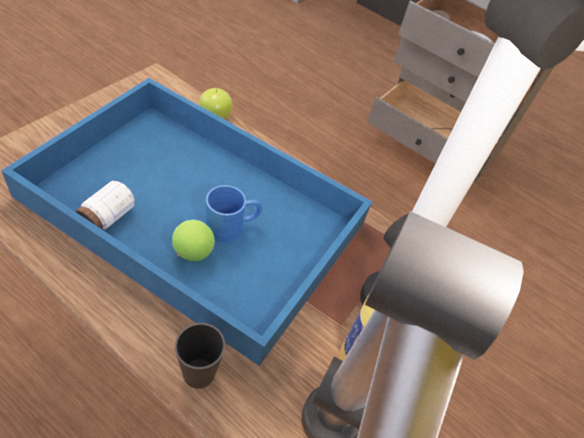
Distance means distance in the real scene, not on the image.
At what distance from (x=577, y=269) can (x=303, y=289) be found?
178.9 centimetres

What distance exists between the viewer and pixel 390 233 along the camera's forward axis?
2.817 feet

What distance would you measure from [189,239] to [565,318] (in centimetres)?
172.3

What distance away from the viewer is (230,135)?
1.159 metres

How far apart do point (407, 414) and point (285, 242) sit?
2.300 feet

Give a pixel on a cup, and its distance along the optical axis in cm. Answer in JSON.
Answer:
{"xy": [199, 352], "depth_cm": 85.9}

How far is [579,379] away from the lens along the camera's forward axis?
1880 millimetres

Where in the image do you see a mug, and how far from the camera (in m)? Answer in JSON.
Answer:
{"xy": [228, 204], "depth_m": 1.054}

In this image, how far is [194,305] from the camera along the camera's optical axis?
87.2cm

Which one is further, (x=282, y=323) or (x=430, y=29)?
(x=430, y=29)

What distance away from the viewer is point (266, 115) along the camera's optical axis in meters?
2.552

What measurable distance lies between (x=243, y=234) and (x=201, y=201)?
123 mm

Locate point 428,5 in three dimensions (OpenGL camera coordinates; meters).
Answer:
(0.559, 0.876, -2.118)

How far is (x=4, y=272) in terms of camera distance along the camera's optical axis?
1.800m

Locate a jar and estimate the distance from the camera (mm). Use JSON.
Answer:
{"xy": [107, 205], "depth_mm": 972}

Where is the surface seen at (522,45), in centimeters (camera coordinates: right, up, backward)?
(24.0, 18.1, -53.8)

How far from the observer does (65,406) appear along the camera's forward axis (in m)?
1.553

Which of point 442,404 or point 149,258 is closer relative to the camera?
point 442,404

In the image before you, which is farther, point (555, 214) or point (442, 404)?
point (555, 214)

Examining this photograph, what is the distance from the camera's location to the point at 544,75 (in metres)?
2.106
